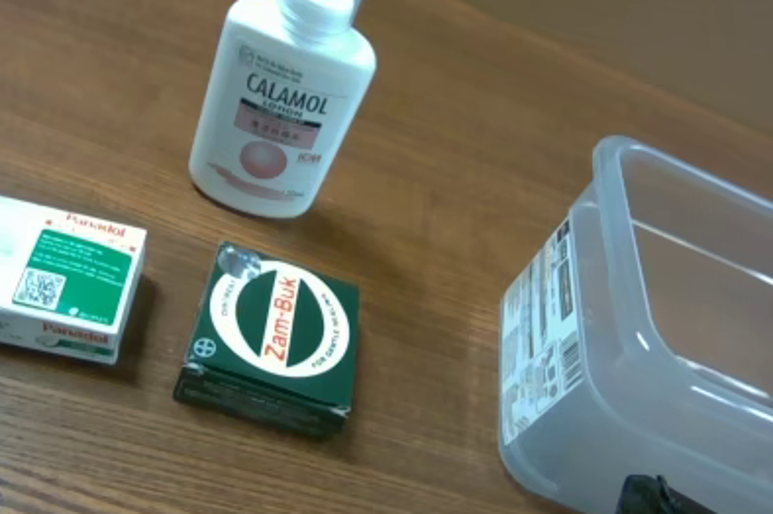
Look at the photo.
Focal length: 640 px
[request] Looking at this shot, are the fingertips on the right side of the small green Zam-Buk box at column 267, row 361?
[reply] Yes.
[request] quick one: does the calamol bottle move right or left to get to the container at column 713, row 328?
[reply] Right.
[request] If the robot picked up the calamol bottle and carried it over to the container at column 713, row 328, would it move up or down in the image?
[reply] Down.
[request] Starting at the calamol bottle in the picture, would you move down or up to reach the small green Zam-Buk box at column 267, row 361?
[reply] Down.
